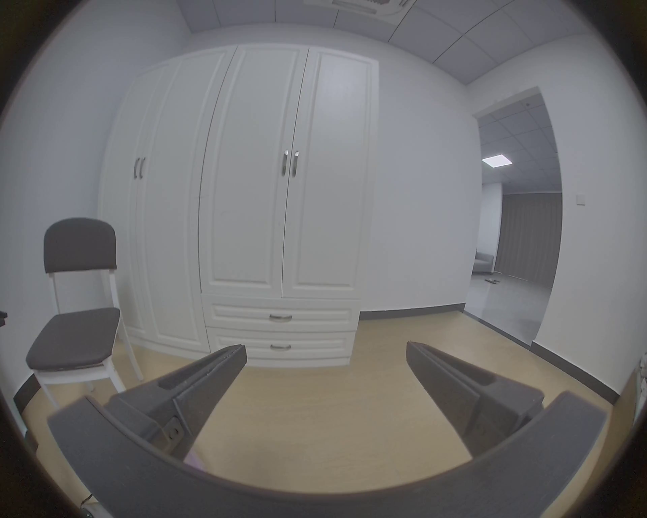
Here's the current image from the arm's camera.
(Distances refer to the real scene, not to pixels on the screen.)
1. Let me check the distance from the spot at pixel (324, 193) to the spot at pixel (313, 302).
510 mm
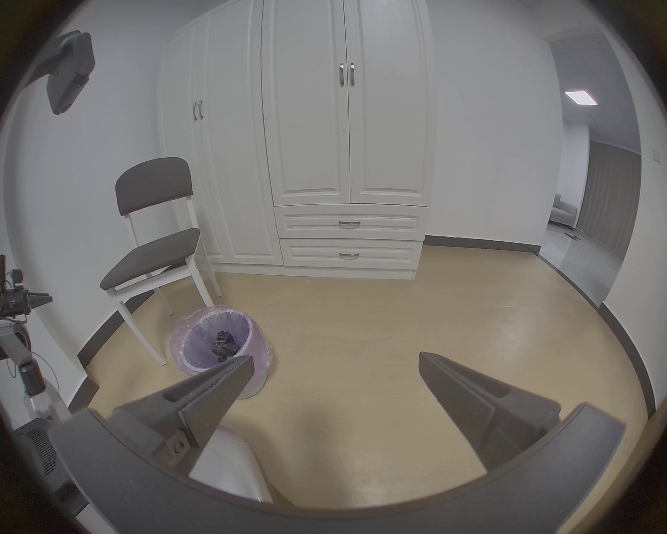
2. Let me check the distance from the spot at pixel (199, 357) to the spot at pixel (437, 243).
1730 mm
